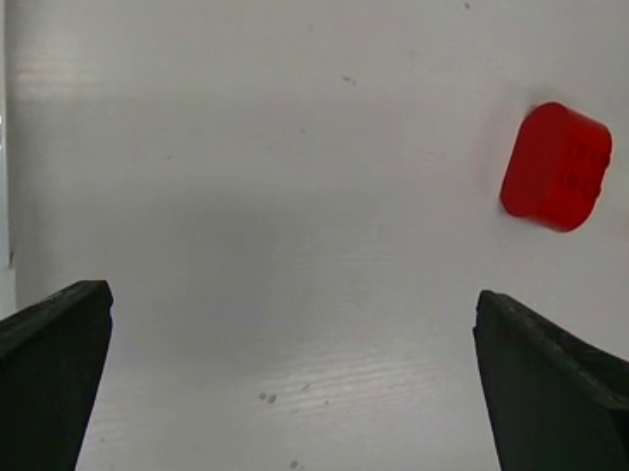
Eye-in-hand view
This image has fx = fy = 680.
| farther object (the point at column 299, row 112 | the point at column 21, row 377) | The point at column 299, row 112 |
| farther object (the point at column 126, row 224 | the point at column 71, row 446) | The point at column 126, row 224 |
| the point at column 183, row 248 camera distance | 31 cm |
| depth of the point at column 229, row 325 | 32 cm |
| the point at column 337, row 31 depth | 32 cm |
